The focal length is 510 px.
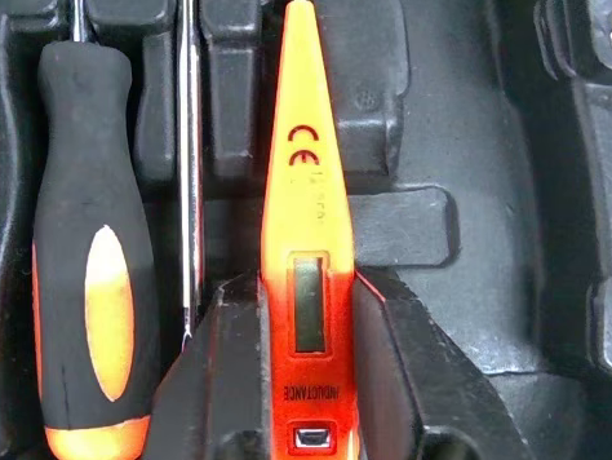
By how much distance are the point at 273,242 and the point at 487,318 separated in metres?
0.06

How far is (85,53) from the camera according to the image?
0.315ft

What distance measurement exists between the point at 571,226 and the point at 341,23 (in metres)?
0.07

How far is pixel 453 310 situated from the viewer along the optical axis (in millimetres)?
118

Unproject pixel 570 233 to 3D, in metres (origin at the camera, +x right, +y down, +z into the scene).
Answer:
(0.057, 0.001, 0.115)

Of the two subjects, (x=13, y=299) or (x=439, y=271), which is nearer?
(x=13, y=299)

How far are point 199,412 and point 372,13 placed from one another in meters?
0.09

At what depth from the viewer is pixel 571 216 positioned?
0.12 m

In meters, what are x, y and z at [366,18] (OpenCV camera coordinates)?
(0.012, -0.043, 0.107)

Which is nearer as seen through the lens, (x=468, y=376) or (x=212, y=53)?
(x=468, y=376)

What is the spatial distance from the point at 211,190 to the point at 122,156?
2.0 cm

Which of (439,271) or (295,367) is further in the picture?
(439,271)

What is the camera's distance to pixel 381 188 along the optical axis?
11.5 cm

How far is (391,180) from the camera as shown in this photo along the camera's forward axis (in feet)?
0.37

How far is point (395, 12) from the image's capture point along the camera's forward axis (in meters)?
0.11

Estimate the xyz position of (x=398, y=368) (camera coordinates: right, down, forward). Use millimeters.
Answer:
(12, 18, 67)

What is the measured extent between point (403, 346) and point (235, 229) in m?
0.05

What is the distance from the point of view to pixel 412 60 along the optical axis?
12.5 centimetres

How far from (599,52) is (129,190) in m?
0.10

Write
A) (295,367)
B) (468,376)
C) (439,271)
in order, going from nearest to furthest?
(468,376) < (295,367) < (439,271)

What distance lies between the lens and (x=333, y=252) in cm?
9.0

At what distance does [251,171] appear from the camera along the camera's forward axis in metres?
0.10

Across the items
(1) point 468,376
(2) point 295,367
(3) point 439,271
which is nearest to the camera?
(1) point 468,376
